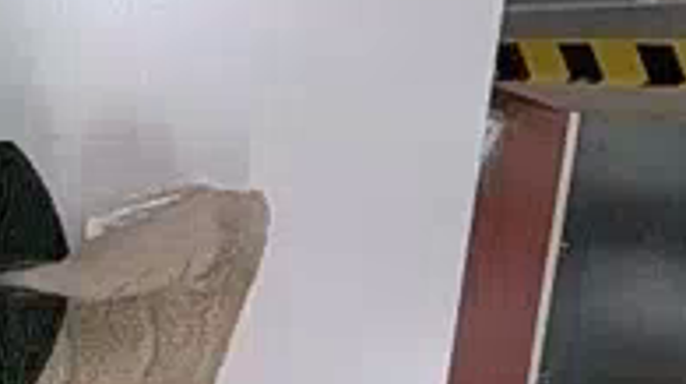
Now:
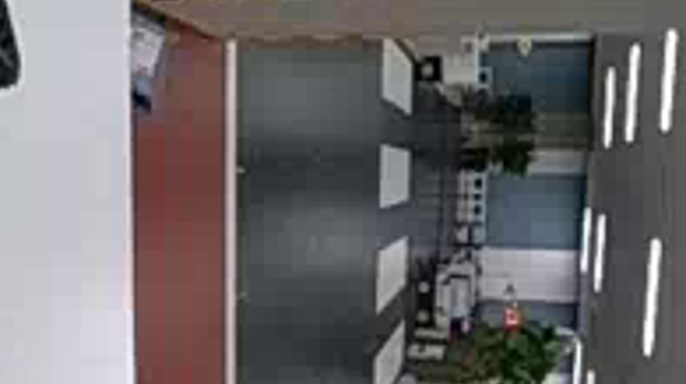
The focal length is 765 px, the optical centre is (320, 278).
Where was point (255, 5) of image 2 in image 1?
[608, 93]
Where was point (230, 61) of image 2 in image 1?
[571, 131]
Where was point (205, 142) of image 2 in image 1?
[531, 215]
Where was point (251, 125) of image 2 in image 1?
[583, 195]
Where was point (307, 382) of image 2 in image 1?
out of view
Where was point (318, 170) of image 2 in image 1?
[651, 242]
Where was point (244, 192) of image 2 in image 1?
[565, 265]
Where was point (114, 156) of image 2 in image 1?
out of view
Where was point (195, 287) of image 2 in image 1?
[497, 361]
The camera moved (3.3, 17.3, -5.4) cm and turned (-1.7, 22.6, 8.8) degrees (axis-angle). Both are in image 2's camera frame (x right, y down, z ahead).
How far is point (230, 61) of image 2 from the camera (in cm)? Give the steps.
Match in image 1: (571, 131)
Lens distortion: small
Without the rotation = (571, 131) rotated by (1.7, -22.6, -8.8) degrees = (236, 101)
Disparity in y = 101 - 61 = 40 px
Pixels from centre = 101 - 278 = -177 px
Depth = (focal length * move down - pixels from centre * move ahead) / disparity = (765 * 17.3 - (-177) * (-5.4)) / 40 = (13234.5 - 955.8) / 40 = 12278.7 / 40 = 307.0 cm
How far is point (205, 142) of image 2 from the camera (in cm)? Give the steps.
Match in image 1: (531, 215)
Lens distortion: small
Without the rotation = (531, 215) rotated by (1.7, -22.6, -8.8) degrees = (211, 186)
Disparity in y = 186 - 142 = 44 px
Pixels from centre = 186 - 278 = -92 px
Depth = (focal length * move down - pixels from centre * move ahead) / disparity = (765 * 17.3 - (-92) * (-5.4)) / 44 = (13234.5 - 496.8) / 44 = 12737.7 / 44 = 289.5 cm
